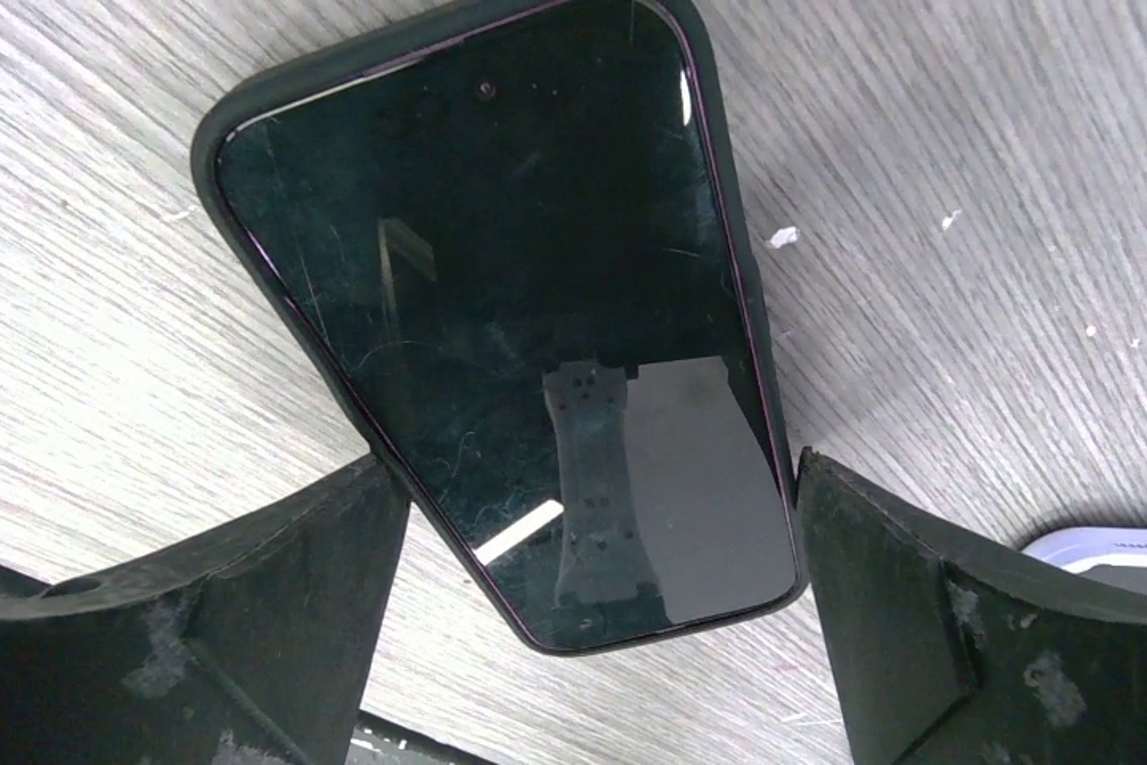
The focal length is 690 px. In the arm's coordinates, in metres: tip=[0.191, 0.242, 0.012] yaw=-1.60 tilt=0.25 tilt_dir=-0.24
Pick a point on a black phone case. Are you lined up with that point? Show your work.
Black phone case: pixel (328, 67)
Going straight down, the gripper lands at: (598, 462)
Gap right in the picture: about -0.036 m
Gap up in the picture: about 0.082 m
Picture right, in the arm's axes = (cos(yaw), sin(yaw)) = (cos(-1.60), sin(-1.60)) = (-0.029, -1.000)
Picture up, in the arm's axes = (-sin(yaw), cos(yaw)) = (1.000, -0.029)
Move = gap right * picture right + gap up * picture up = -0.036 * (-0.029, -1.000) + 0.082 * (1.000, -0.029) = (0.083, 0.034) m
Goal = tip + move = (0.191, 0.242) + (0.083, 0.034) = (0.274, 0.276) m
Length of the move = sqrt(0.083^2 + 0.034^2) = 0.090 m
Lined up (within 0.02 m)? 0.090 >= 0.02, so no
